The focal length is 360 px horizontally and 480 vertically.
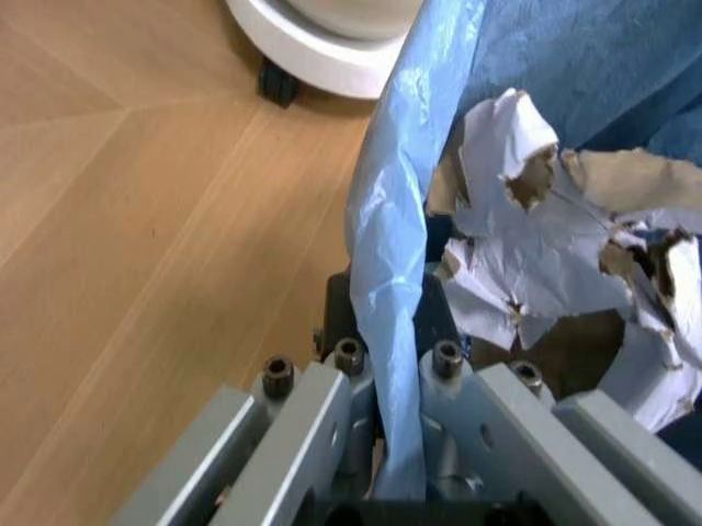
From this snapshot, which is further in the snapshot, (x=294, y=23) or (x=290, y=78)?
(x=290, y=78)

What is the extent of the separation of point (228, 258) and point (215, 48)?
0.871ft

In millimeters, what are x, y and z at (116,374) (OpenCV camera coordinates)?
(-255, 91, 388)

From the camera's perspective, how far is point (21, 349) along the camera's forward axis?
0.379 metres

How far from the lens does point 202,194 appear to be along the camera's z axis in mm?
468

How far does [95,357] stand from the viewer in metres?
0.389

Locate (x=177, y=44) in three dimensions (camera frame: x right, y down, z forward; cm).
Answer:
(-26.0, -24.9, 53.4)

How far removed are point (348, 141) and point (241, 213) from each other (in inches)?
6.98

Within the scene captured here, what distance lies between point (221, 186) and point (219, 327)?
14.6 cm

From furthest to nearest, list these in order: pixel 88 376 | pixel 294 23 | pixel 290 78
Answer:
pixel 290 78
pixel 294 23
pixel 88 376

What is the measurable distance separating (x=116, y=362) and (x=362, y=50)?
40.0 centimetres

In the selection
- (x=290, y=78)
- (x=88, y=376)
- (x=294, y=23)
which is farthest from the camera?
(x=290, y=78)

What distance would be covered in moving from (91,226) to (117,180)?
5.5 cm

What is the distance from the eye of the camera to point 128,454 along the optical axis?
1.205 ft

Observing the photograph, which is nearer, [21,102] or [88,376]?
[88,376]

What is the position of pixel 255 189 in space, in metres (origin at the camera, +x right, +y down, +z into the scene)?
(-0.127, -0.076, 0.483)

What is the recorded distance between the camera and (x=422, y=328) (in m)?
0.108

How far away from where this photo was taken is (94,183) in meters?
0.448

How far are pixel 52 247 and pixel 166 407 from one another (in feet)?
0.666

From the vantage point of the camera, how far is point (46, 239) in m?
0.418

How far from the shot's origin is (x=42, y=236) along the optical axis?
0.418 meters

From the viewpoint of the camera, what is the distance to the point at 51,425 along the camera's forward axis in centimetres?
36.3

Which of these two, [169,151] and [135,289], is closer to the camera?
[135,289]
